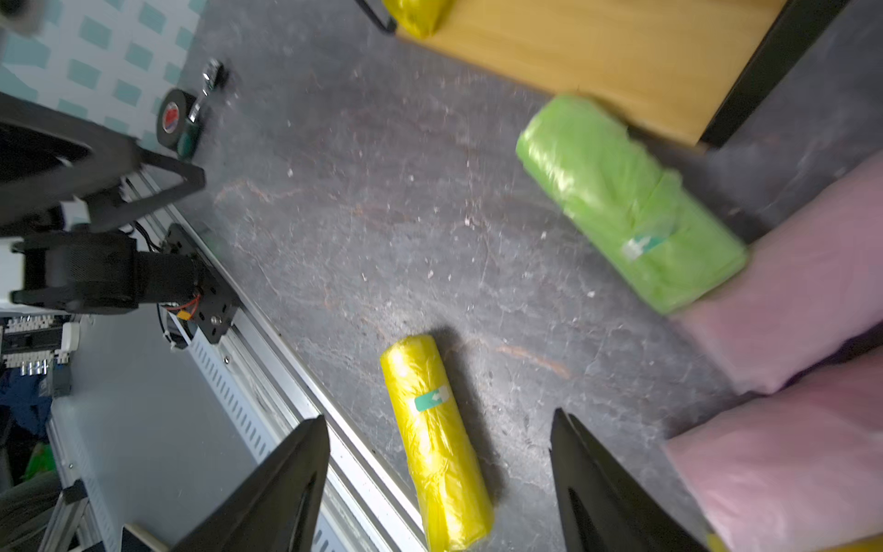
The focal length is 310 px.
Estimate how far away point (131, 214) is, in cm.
23.4
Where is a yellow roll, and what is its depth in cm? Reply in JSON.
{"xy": [443, 462], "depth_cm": 22.2}
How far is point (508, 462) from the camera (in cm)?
24.3
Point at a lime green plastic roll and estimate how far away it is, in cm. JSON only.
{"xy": [669, 248], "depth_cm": 17.1}
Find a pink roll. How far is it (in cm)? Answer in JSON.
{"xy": [737, 319], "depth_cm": 15.7}
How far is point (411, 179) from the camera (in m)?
0.301
